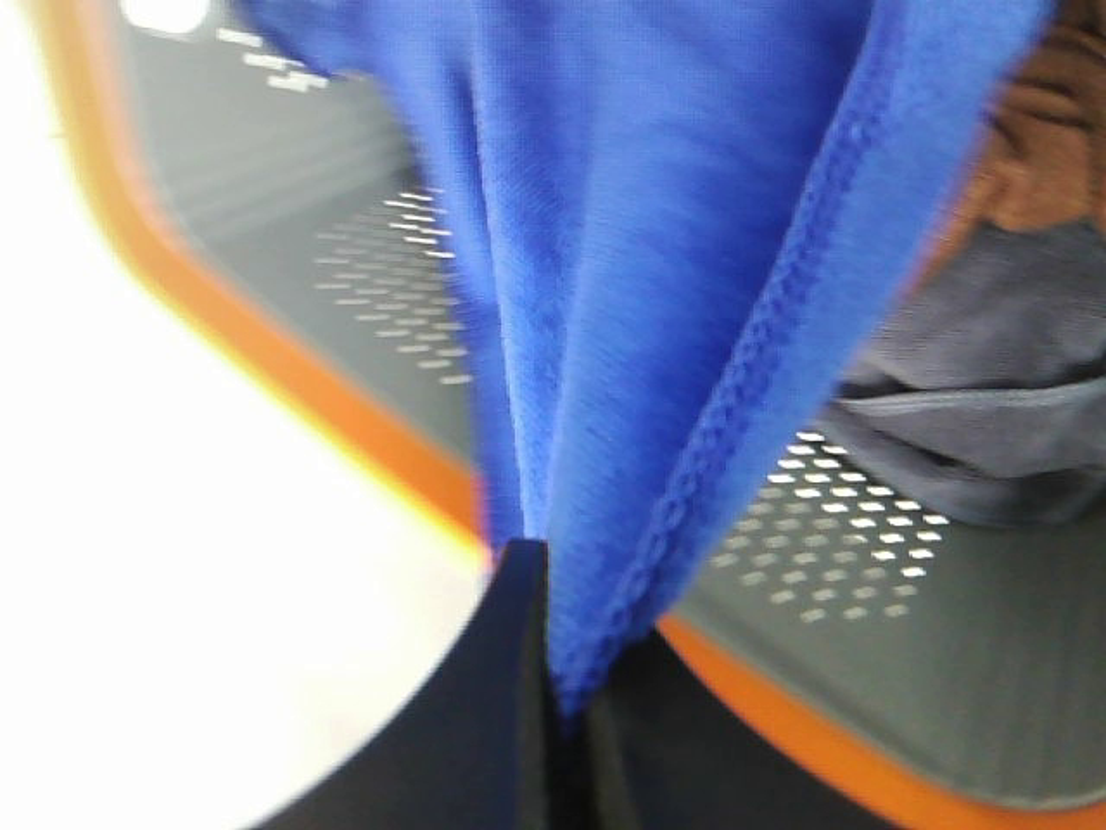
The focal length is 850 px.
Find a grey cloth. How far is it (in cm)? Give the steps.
Location: (970, 405)
Edge pixels: (962, 253), (962, 519)
Apparent span = 519 - 253 = 266 px
Physical span ≈ 9.8 cm
Distance = focal length * physical span / apparent span = 850 * 9.8 / 266 = 31.3 cm
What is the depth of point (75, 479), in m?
0.383
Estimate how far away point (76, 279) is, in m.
0.460
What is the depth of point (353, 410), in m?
0.282
